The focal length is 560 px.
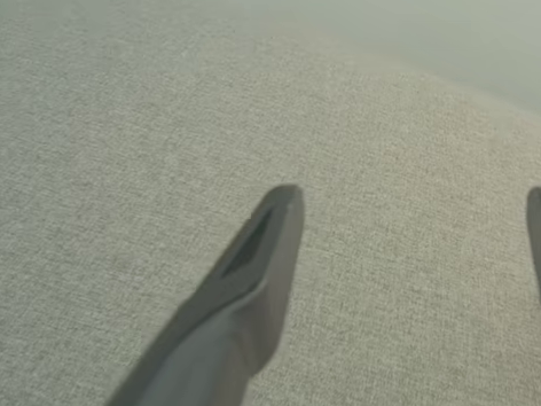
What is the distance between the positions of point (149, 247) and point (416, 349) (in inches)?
4.84

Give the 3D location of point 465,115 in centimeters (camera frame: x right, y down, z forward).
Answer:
(14.8, -6.7, 40.9)

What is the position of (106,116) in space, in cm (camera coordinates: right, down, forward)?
(-8.6, -4.7, 32.6)

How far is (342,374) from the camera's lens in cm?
22.6

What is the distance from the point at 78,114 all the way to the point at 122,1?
164 millimetres

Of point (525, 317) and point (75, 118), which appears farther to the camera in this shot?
point (75, 118)

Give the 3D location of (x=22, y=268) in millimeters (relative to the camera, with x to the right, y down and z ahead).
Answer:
(-94, 25, 244)

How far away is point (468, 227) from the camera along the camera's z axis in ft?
0.989

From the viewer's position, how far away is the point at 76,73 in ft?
1.173

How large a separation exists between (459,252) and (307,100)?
15.0 centimetres

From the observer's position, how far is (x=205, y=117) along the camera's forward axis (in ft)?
1.114

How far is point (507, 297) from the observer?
0.878 feet

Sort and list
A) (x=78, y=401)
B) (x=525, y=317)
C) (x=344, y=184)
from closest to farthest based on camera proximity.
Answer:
(x=78, y=401)
(x=525, y=317)
(x=344, y=184)

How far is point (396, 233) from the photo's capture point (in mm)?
289

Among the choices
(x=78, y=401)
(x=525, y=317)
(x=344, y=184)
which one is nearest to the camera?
(x=78, y=401)

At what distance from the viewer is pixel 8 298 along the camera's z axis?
0.768 ft

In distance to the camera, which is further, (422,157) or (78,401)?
(422,157)

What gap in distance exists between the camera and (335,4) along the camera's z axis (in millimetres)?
737

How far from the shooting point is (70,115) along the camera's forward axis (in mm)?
322

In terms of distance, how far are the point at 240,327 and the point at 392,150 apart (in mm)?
279

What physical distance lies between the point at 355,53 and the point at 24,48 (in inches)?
9.22

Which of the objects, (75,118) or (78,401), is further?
(75,118)

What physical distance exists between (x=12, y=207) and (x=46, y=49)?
145mm
